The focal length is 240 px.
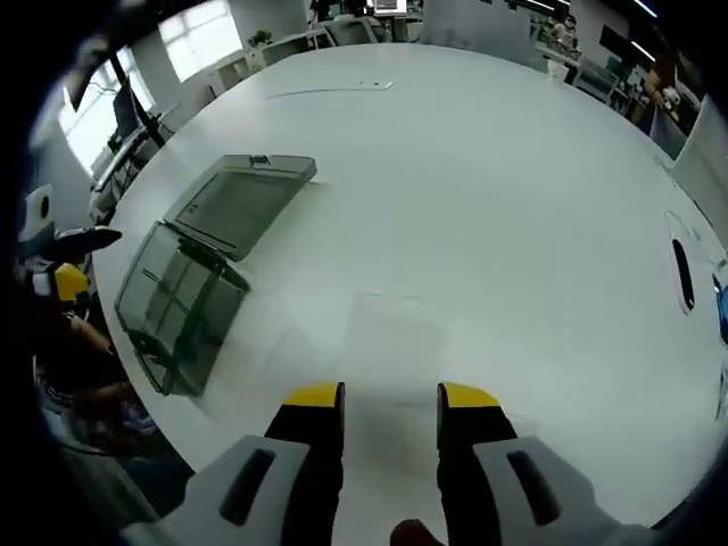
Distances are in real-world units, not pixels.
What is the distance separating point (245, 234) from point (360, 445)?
7.18 inches

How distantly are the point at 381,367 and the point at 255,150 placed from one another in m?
0.333

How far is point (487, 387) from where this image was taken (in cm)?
13.4

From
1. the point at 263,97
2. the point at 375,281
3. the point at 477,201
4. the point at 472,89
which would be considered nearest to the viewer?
the point at 375,281

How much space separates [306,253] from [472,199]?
153 millimetres

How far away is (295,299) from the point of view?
0.173 meters

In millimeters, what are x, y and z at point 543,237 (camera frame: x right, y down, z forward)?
(143, -36, 178)

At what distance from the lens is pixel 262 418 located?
0.135 meters

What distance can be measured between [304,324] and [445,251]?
0.118 metres

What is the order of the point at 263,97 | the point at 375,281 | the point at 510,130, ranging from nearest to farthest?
1. the point at 375,281
2. the point at 510,130
3. the point at 263,97

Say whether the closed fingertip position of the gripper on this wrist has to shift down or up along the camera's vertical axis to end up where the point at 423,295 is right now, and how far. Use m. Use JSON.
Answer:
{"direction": "up", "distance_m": 0.043}

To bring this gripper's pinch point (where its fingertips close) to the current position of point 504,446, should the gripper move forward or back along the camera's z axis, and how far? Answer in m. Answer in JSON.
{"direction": "back", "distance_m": 0.073}

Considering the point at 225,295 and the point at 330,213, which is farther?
the point at 330,213

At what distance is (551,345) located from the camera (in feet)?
0.457

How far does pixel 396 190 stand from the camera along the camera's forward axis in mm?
211

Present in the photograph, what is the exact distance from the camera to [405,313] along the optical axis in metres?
0.161

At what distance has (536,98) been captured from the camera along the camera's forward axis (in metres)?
0.327

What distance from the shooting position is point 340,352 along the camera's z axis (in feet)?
0.504

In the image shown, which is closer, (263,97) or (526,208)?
(526,208)

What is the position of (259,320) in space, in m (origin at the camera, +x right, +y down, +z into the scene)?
(-0.095, 0.033, 0.168)

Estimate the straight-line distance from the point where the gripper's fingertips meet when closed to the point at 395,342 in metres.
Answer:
0.029

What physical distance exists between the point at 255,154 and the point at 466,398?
36.5cm

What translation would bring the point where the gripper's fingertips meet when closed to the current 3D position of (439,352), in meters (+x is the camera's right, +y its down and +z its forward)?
(0.026, -0.007, 0.020)

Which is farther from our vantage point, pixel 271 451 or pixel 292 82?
pixel 292 82

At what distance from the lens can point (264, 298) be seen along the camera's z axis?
0.175 meters

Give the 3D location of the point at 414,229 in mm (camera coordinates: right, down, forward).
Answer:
(26, -39, 190)
